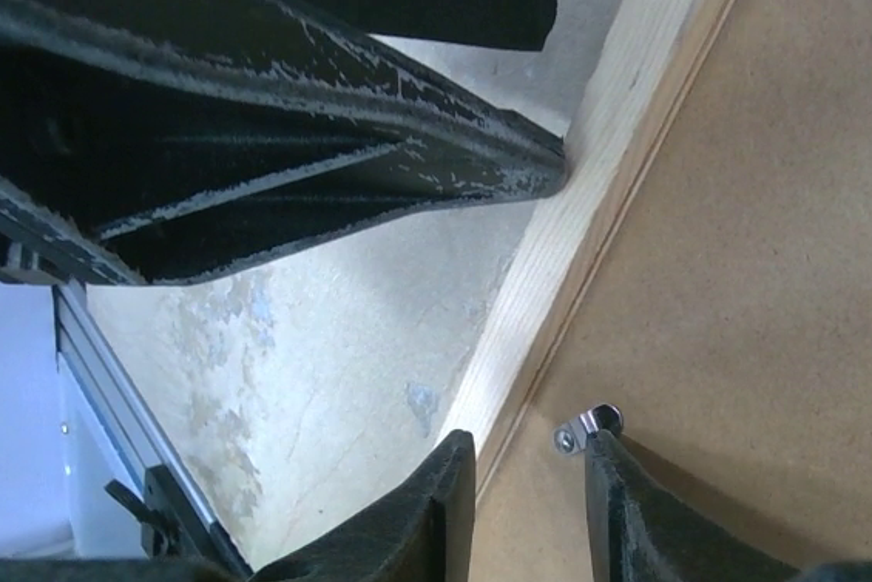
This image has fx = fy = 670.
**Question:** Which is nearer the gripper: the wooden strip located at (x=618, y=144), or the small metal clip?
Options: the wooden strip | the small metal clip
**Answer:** the small metal clip

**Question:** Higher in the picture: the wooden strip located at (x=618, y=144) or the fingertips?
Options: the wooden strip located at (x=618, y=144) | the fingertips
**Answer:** the wooden strip located at (x=618, y=144)

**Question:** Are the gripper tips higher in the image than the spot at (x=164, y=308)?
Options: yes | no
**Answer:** no

